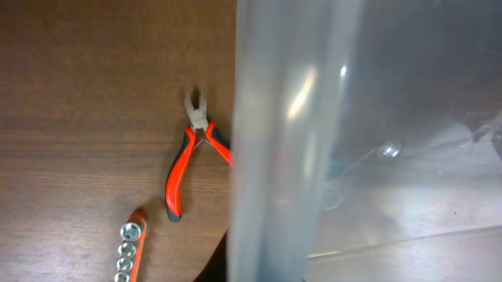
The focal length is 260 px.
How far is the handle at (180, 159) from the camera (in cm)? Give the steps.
Real size ≈ 8.1 cm
Endpoints: (170, 219), (187, 126)
Apparent size = sqrt((187 - 170)^2 + (219 - 126)^2) = 95 px
Distance = focal length * real size / apparent size = 260 * 8.1 / 95 = 22.2 cm
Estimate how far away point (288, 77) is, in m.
0.212
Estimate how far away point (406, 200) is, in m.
0.232
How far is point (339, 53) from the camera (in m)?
0.209
